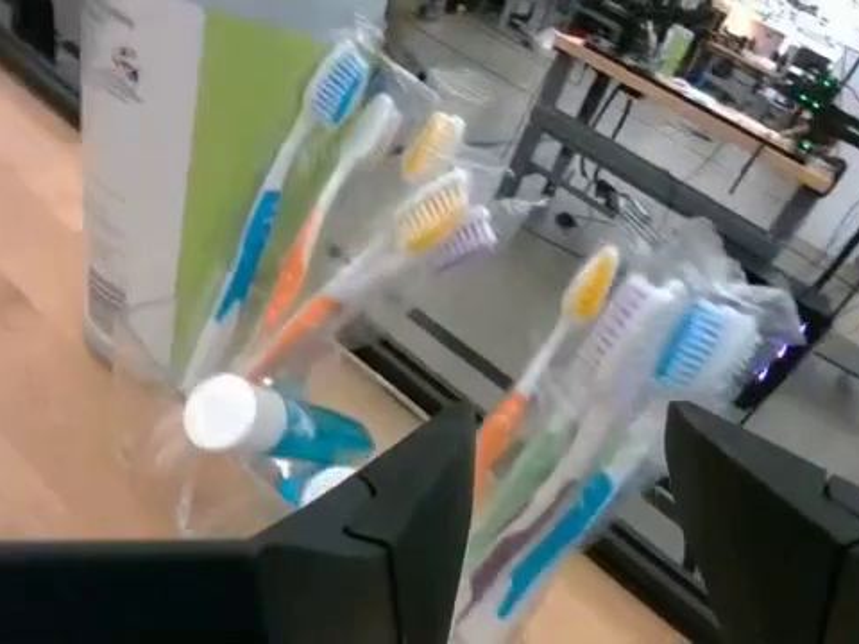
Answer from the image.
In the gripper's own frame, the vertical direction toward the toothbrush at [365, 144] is up.
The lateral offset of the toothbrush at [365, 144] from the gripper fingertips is 7 centimetres to the left.
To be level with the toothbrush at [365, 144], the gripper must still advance 14 centimetres.
